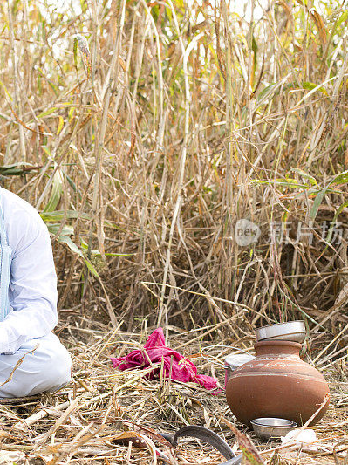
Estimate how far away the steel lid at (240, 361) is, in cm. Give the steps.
Edges: (225, 367), (255, 356)
True span ~ 11.2 cm
Apparent span = sqrt((255 - 225)**2 + (367 - 356)**2) = 32 px
Focal length ~ 700 px
Depth = focal length * true span / apparent span = 700 * 11.2 / 32 = 245.0 cm
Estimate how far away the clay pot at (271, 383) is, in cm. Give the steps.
Edges: (225, 389), (329, 389)
True span ~ 32.0 cm
Apparent span = 329 - 225 = 104 px
Depth = focal length * true span / apparent span = 700 * 32.0 / 104 = 215.4 cm
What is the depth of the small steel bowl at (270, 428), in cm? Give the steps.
Edges: (251, 426), (297, 426)
True span ~ 13.4 cm
Apparent span = 297 - 251 = 46 px
Depth = focal length * true span / apparent span = 700 * 13.4 / 46 = 203.9 cm
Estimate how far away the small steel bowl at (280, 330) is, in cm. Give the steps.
Edges: (255, 332), (306, 332)
True span ~ 16.1 cm
Apparent span = 306 - 255 = 51 px
Depth = focal length * true span / apparent span = 700 * 16.1 / 51 = 221.0 cm
